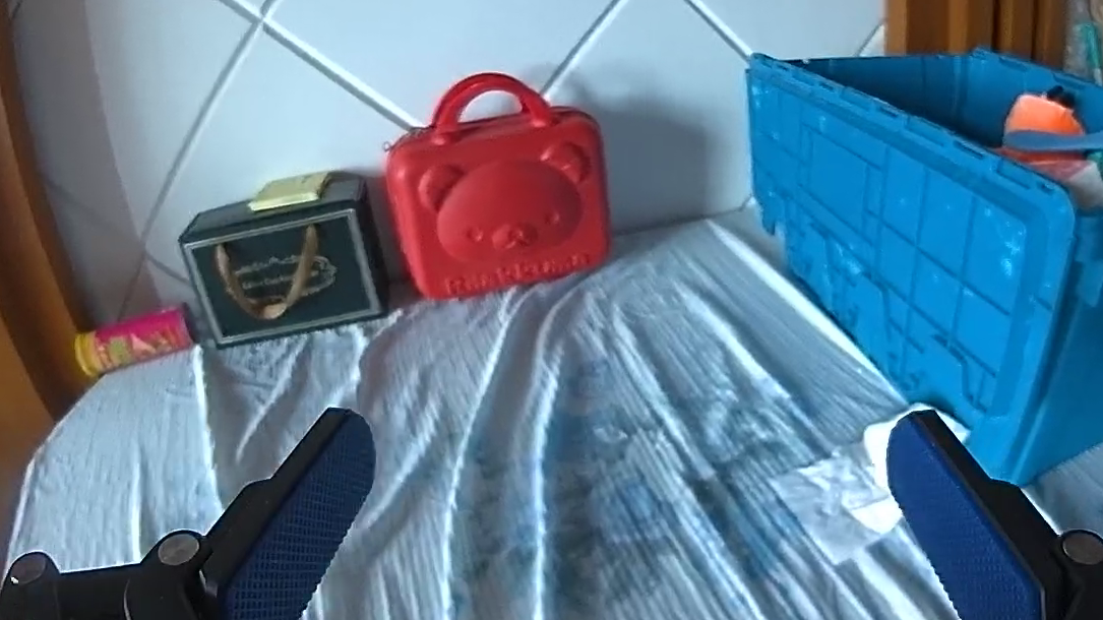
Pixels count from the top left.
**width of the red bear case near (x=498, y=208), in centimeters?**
The red bear case near (x=498, y=208): about 28.4 cm.

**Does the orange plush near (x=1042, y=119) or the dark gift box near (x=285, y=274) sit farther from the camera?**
The dark gift box, it's more distant.

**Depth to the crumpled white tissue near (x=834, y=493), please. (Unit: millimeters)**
Somewhere near 487 mm.

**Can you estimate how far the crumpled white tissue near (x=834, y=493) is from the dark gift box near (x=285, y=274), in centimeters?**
Looks like 70.2 cm.

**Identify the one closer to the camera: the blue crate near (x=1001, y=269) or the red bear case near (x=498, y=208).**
The blue crate is the nearer one.

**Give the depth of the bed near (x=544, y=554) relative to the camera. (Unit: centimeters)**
I'd estimate 45.5 cm.

